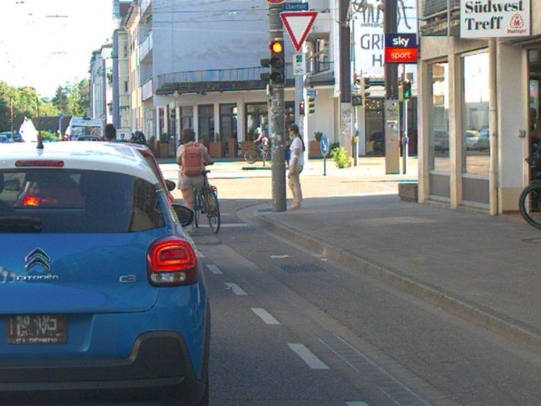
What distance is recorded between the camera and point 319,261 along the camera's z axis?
15205 mm

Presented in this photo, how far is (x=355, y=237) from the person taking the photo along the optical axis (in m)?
16.7

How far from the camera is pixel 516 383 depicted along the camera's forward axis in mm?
7707

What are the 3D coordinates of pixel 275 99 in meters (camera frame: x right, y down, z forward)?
(0.31, -5.64, 69.06)

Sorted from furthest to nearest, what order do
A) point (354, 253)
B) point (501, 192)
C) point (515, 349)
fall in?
point (501, 192), point (354, 253), point (515, 349)

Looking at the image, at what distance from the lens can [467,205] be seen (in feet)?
69.9

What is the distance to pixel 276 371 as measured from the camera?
822 centimetres

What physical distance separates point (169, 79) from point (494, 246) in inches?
2368

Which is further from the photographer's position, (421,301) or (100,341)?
(421,301)

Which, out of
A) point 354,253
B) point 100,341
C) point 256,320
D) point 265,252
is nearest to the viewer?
point 100,341

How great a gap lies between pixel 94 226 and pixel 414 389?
3.00 meters

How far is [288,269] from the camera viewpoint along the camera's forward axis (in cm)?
1452

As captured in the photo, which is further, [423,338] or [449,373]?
[423,338]

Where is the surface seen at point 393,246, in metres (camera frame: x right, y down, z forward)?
(1.52, 0.51, 15.30)

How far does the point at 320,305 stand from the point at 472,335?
2224 mm

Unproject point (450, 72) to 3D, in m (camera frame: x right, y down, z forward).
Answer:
(3.18, -2.21, 21.61)

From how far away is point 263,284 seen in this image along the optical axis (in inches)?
520

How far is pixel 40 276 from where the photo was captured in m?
5.51

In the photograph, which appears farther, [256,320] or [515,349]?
[256,320]

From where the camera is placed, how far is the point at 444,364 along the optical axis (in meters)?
8.42

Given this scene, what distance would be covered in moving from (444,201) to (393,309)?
39.0 feet

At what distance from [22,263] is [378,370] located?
3619 mm

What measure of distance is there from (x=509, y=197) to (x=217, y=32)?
55.8 meters
